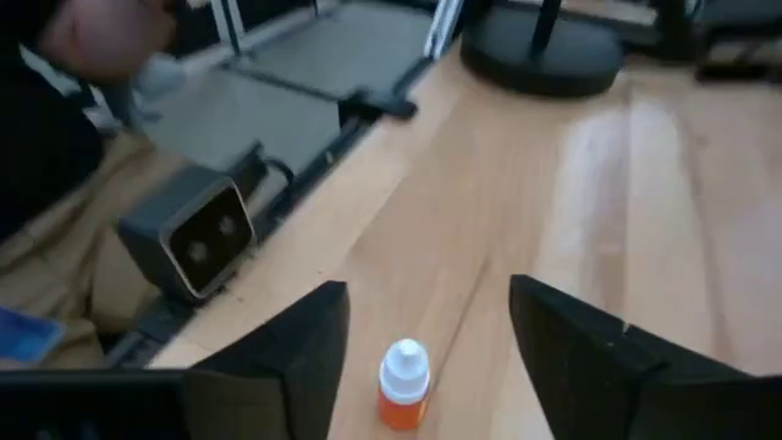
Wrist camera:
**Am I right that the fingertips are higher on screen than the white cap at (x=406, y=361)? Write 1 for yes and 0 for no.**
1

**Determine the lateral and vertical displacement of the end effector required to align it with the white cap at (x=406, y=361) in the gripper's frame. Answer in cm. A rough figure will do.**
left 1, down 3

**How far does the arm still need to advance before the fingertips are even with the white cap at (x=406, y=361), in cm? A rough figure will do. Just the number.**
1

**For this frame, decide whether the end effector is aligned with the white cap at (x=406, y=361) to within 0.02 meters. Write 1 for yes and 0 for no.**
0

